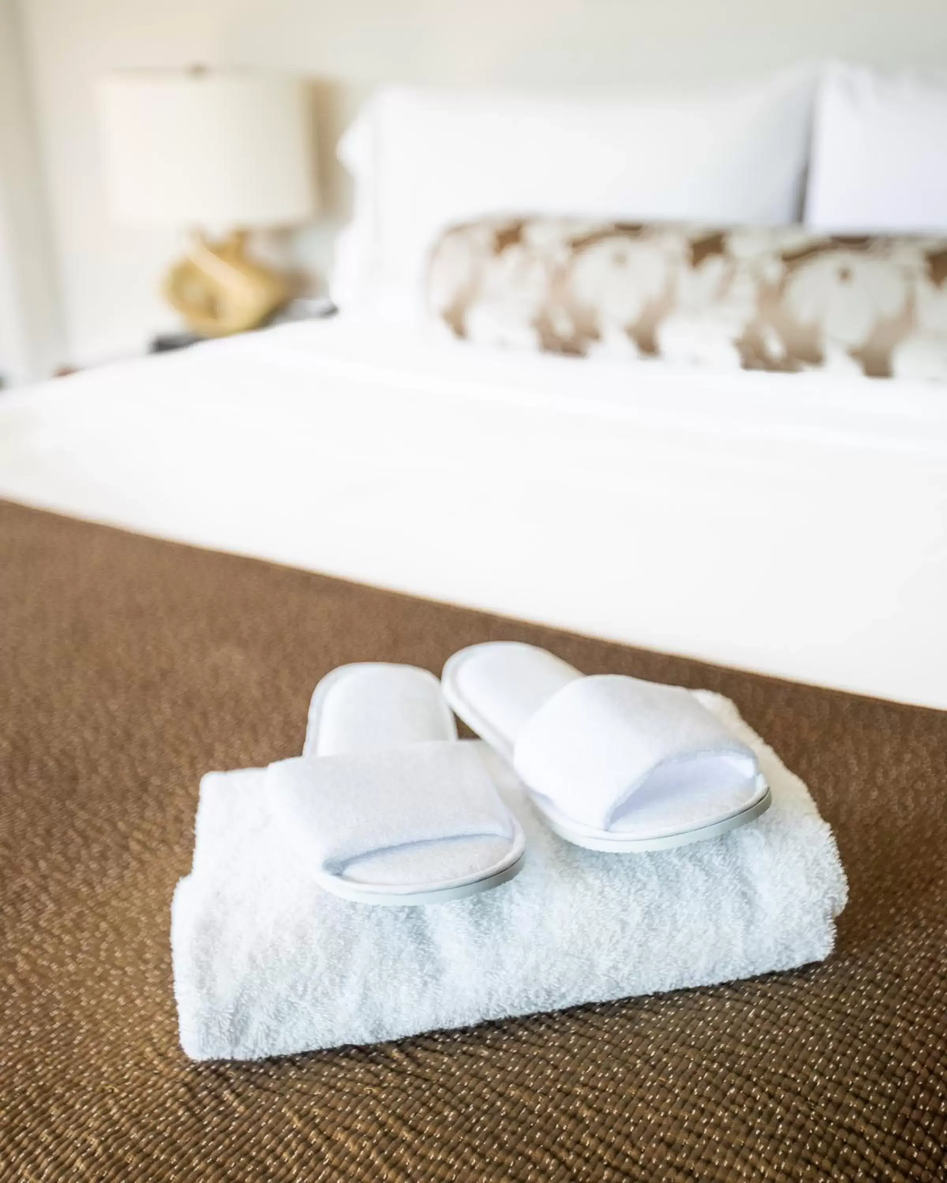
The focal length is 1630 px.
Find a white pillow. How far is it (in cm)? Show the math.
Position in the image: (560, 168)
Edge pixels: (358, 196), (809, 133)
Span in pixels = sqrt((809 - 358)^2 + (196 - 133)^2) = 455 px
Physical span ≈ 62.8 cm
Depth = focal length * physical span / span in pixels = 1630 * 62.8 / 455 = 225.0 cm
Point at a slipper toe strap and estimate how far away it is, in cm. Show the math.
Position in the image: (385, 800)
Edge pixels: (274, 807), (498, 795)
Span in pixels = sqrt((498 - 274)^2 + (807 - 795)^2) = 224 px
Physical span ≈ 11.9 cm
Depth = focal length * physical span / span in pixels = 1630 * 11.9 / 224 = 86.6 cm
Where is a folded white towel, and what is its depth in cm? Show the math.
Position in the image: (484, 941)
Edge pixels: (176, 960), (844, 884)
Span in pixels = sqrt((844 - 176)^2 + (960 - 884)^2) = 672 px
Physical span ≈ 34.4 cm
Depth = focal length * physical span / span in pixels = 1630 * 34.4 / 672 = 83.4 cm
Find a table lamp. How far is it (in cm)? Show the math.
Position in the image: (211, 179)
Edge pixels: (185, 72), (249, 328)
Span in pixels = sqrt((249 - 185)^2 + (328 - 72)^2) = 264 px
Physical span ≈ 43.8 cm
Depth = focal length * physical span / span in pixels = 1630 * 43.8 / 264 = 270.4 cm
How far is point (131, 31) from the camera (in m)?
3.06
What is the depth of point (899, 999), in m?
0.84
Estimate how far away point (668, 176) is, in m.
2.17
